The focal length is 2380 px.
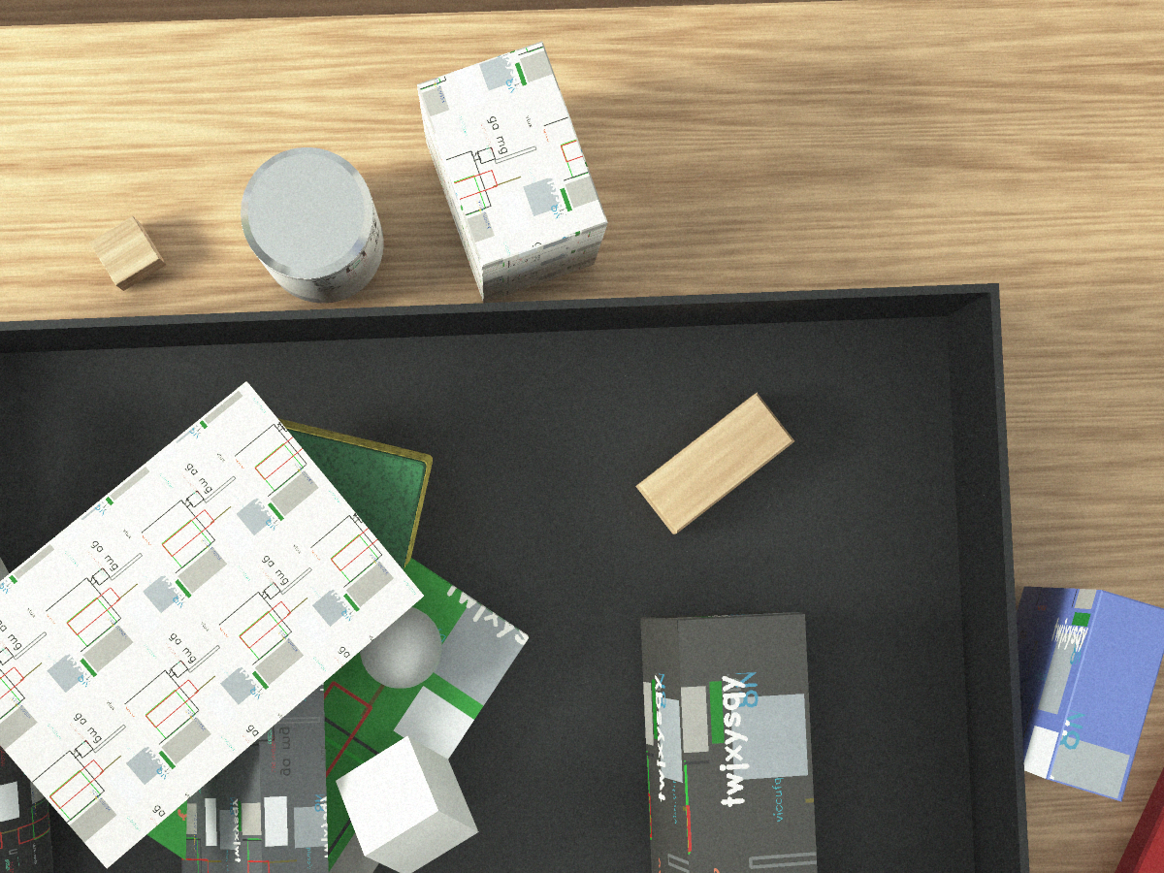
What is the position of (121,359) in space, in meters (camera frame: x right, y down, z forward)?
(-0.251, -0.042, 1.296)

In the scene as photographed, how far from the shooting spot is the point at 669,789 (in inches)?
48.75

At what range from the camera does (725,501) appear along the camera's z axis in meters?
1.304

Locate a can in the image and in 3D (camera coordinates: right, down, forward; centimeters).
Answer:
(312, 224), at (-13.4, -10.5, 118.4)

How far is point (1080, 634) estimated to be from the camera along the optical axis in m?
1.157

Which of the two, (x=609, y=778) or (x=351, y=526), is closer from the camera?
(x=351, y=526)

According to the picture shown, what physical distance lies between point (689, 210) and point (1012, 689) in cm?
32.1

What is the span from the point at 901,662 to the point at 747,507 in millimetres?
120

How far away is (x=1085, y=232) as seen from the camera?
4.337ft

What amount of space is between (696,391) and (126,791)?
37.6 centimetres

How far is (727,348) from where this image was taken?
1.308 m

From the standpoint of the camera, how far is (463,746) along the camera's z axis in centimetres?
129.1

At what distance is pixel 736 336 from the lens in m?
1.309

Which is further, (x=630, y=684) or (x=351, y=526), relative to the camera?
(x=630, y=684)

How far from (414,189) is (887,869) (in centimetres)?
45.3

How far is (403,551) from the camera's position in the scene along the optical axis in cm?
122.9

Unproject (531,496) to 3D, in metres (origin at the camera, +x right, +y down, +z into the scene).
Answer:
(-0.028, 0.033, 1.300)

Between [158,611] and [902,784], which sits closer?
[158,611]
